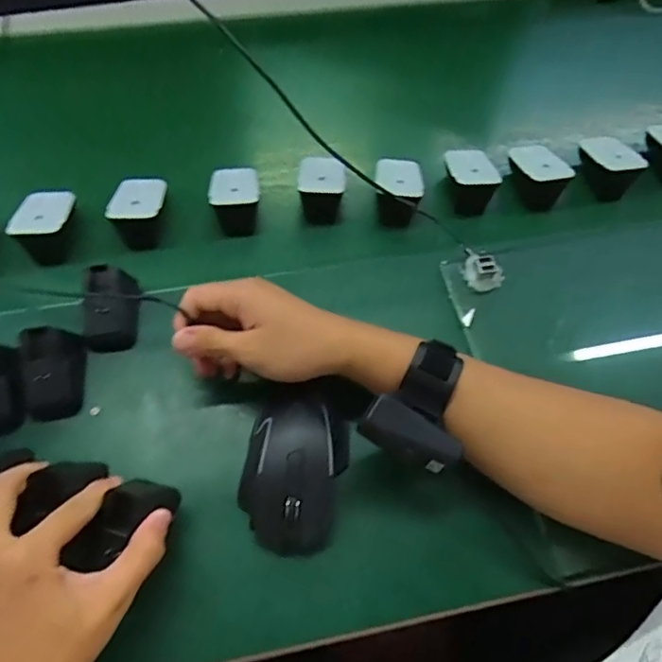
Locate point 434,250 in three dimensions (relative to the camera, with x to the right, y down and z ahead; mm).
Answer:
(100, -78, 546)

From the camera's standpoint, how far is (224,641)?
1.248 feet

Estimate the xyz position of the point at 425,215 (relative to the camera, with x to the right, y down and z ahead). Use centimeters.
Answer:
(8.7, -10.7, 51.9)

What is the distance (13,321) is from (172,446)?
18.6 cm

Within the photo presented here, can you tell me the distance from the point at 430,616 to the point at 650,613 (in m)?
0.156

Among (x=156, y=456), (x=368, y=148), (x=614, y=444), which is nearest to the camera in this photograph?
(x=614, y=444)

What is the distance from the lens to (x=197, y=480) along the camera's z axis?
1.431ft

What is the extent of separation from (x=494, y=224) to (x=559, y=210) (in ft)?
0.237

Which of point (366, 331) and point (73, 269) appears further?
point (73, 269)

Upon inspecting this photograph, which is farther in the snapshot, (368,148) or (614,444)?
(368,148)

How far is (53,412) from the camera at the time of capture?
1.460 feet

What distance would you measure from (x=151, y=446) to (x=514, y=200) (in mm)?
403

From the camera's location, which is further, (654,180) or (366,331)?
(654,180)

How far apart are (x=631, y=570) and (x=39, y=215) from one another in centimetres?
56.1

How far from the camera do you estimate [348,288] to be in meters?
0.546

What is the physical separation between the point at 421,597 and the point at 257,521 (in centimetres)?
12.6

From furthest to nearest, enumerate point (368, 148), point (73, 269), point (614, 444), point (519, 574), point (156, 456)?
point (368, 148), point (73, 269), point (156, 456), point (519, 574), point (614, 444)

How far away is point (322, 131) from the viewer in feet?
2.685

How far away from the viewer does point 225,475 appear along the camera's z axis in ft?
1.430

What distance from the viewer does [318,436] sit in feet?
1.365

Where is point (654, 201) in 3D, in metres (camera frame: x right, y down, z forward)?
(0.330, -0.132, 0.575)

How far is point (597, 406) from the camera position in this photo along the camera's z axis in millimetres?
388

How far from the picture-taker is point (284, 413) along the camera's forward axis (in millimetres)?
427
